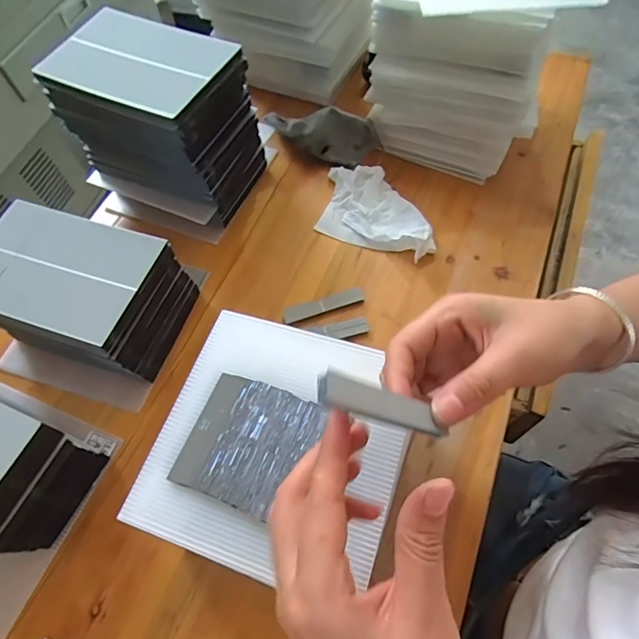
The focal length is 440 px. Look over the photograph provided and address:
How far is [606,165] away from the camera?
1.350m

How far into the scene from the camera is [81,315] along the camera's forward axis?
34.6 cm

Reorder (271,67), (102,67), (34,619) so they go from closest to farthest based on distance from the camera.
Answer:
1. (34,619)
2. (102,67)
3. (271,67)

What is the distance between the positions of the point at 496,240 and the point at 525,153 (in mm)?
126

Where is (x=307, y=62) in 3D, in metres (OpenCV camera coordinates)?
(-0.015, -0.308, 0.525)

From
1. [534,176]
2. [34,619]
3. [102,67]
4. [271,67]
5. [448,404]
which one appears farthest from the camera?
[271,67]

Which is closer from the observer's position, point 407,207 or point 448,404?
point 448,404

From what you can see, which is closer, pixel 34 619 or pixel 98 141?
pixel 34 619

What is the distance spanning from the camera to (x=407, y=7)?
0.412 m

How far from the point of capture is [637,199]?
130.6 cm

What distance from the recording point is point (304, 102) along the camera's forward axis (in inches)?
23.37

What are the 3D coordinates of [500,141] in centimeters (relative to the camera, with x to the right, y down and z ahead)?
(18.8, -18.5, 45.6)

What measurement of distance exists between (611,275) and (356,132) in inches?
43.01

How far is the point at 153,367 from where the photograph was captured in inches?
15.84

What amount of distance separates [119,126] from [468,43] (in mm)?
333

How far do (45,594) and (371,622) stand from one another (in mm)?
297

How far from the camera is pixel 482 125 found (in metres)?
0.447

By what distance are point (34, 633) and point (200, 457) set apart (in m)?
0.192

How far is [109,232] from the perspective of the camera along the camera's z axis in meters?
0.384

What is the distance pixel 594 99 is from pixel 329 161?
1.367m

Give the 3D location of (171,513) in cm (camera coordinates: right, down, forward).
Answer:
(-9.3, 12.1, 27.5)

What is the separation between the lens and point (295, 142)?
517 mm

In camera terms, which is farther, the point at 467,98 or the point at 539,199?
the point at 539,199
